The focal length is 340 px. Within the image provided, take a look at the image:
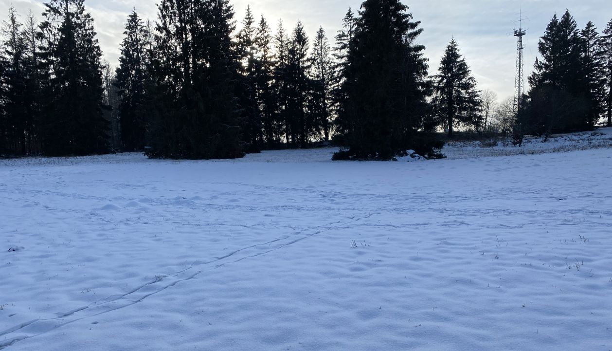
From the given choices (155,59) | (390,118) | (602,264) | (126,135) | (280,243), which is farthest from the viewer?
(126,135)

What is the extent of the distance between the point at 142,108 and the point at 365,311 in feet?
117

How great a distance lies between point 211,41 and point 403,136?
17.0 metres

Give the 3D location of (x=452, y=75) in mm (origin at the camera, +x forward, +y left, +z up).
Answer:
(44969, -19452, 13335)

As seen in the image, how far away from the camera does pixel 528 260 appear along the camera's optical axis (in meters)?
4.35

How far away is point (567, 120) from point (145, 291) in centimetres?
4064

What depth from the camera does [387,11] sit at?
22.4 m

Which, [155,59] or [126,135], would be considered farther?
[126,135]

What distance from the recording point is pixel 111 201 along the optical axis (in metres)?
9.43

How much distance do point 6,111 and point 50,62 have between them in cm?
675

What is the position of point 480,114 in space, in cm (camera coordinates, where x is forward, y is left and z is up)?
(4675, -2413, 841)

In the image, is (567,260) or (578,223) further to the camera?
(578,223)

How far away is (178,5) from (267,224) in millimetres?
26665

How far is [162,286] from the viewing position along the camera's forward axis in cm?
391

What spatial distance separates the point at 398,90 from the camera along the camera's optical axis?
2231cm

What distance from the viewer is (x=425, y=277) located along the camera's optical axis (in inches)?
157

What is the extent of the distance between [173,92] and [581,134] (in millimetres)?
38582

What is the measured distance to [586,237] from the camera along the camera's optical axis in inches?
204

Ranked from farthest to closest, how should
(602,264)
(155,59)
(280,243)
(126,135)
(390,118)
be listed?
1. (126,135)
2. (155,59)
3. (390,118)
4. (280,243)
5. (602,264)

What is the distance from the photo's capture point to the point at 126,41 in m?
42.7

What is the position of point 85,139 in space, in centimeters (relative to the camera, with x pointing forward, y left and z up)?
(3403, 2222, 358)

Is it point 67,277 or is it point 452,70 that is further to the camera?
point 452,70

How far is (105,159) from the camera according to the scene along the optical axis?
26219 millimetres
